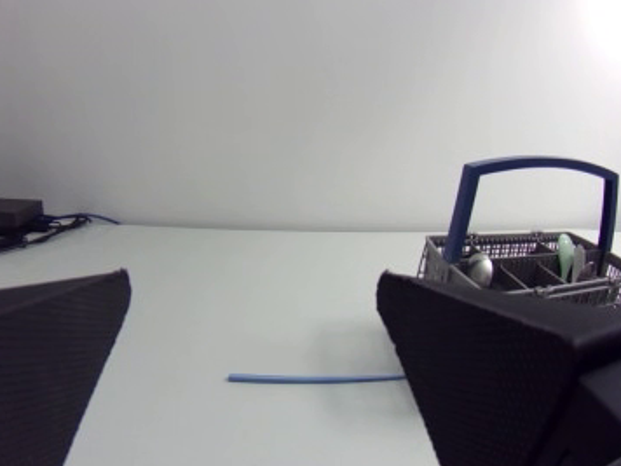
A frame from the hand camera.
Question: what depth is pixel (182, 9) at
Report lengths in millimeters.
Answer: 660 millimeters

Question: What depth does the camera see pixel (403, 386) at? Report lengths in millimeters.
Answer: 360 millimeters

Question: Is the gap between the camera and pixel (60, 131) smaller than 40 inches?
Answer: yes

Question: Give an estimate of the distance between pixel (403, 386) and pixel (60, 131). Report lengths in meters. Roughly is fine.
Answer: 0.81 meters

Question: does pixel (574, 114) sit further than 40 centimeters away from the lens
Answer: yes

